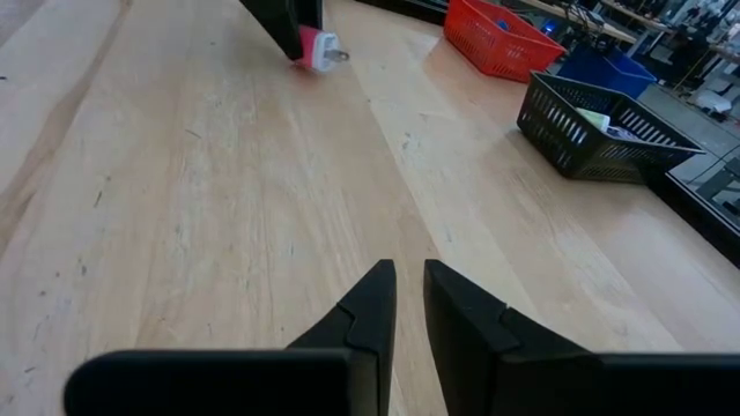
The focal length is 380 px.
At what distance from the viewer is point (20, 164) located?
0.534ft

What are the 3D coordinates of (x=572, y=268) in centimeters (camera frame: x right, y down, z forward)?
(13.0, 3.9, 24.3)

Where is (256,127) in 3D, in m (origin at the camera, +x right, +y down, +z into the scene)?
(-0.074, -0.052, 0.239)

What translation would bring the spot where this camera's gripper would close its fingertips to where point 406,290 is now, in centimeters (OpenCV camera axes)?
(0.6, 2.1, 7.5)

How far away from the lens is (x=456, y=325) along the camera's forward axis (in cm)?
7.6

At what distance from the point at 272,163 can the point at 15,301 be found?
0.126m

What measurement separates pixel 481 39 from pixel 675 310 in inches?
14.46

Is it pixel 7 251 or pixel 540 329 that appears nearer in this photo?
pixel 540 329

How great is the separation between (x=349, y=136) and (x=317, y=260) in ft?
0.386

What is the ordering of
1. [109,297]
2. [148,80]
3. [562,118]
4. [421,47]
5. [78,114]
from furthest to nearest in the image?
[421,47] > [562,118] > [148,80] > [78,114] > [109,297]

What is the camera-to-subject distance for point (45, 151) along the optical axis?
17.2 centimetres

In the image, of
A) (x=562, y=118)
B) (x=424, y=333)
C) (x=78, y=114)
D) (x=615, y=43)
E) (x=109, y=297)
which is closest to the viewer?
(x=109, y=297)

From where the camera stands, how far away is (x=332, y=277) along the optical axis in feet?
0.573

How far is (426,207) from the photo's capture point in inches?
9.37

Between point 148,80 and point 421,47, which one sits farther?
point 421,47

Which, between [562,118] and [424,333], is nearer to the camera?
[424,333]

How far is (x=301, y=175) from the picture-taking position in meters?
0.220

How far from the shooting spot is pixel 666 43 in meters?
4.460

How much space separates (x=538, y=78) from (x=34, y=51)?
380 millimetres

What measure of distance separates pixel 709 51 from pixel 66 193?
5870 mm

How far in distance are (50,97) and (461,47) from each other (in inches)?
17.97

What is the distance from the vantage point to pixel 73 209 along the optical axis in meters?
0.156

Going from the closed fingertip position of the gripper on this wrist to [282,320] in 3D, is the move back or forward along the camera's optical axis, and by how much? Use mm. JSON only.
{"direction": "forward", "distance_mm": 42}

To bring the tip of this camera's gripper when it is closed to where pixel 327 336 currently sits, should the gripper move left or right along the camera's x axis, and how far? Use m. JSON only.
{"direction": "left", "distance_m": 0.018}

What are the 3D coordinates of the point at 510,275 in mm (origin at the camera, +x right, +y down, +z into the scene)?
(80, 38, 218)

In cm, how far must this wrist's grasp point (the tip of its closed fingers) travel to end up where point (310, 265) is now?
7.8

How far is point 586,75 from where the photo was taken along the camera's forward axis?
2.550 m
